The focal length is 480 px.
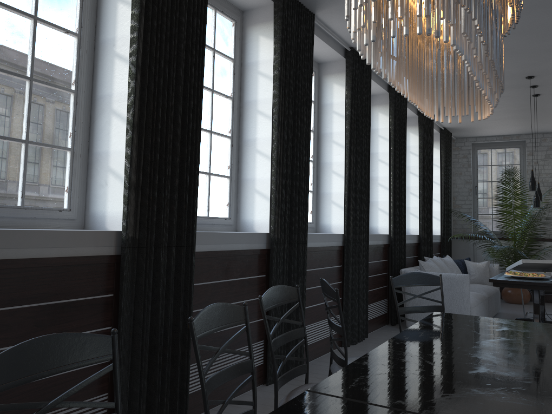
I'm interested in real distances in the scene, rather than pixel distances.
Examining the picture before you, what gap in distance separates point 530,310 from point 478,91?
24.4 feet

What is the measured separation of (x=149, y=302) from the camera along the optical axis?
2753 mm

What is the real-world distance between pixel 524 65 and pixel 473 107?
471cm

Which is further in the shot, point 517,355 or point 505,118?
point 505,118

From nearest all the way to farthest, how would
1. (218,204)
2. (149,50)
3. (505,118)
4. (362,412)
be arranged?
(362,412), (149,50), (218,204), (505,118)

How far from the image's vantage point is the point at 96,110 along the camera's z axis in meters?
2.88

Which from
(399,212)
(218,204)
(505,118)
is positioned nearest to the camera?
(218,204)

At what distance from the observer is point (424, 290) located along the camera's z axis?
594 centimetres

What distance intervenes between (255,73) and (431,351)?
9.19 ft

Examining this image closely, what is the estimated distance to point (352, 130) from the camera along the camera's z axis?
536 centimetres

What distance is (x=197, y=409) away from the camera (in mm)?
3236

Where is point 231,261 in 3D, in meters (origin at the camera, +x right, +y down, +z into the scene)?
(-0.33, 0.40, 3.56)

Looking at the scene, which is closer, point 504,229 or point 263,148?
point 263,148

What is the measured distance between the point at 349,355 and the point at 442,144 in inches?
226

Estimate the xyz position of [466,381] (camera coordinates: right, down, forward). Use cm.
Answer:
(71, 65, 181)

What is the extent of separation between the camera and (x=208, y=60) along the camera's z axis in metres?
3.89

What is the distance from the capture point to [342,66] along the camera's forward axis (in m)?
5.43

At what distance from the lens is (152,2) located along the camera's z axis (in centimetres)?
277

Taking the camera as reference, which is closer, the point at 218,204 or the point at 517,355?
the point at 517,355

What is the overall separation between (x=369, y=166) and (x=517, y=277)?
2.37 m

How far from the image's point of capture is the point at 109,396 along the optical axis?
2.62m

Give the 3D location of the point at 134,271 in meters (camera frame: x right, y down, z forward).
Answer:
(-0.79, 0.36, 2.68)

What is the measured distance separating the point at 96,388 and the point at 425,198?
650 centimetres
